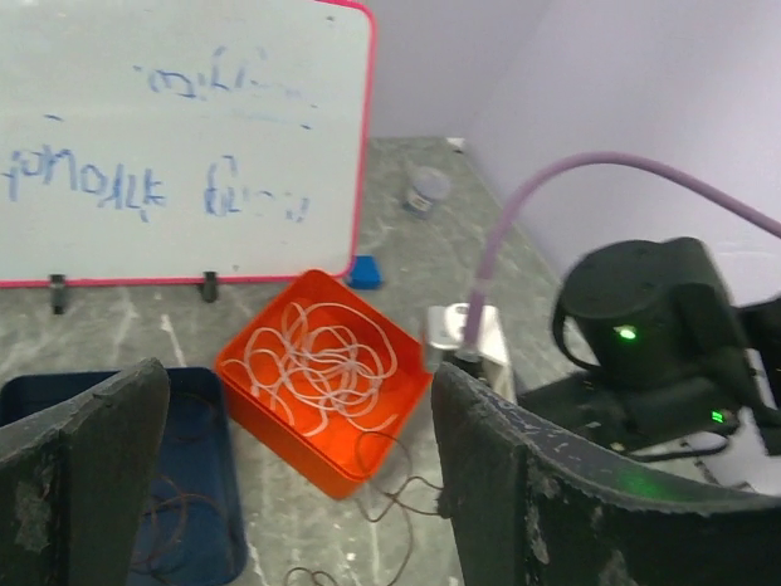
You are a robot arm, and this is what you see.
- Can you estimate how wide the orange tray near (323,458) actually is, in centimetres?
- Roughly 19.6 cm.
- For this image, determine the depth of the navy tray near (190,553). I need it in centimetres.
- 45.6 cm.
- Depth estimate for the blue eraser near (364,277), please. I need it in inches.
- It's roughly 27.1 in from the lens.
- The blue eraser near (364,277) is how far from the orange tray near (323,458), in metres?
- Somewhere around 0.269 m.
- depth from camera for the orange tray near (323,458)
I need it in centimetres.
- Around 49.1 cm.
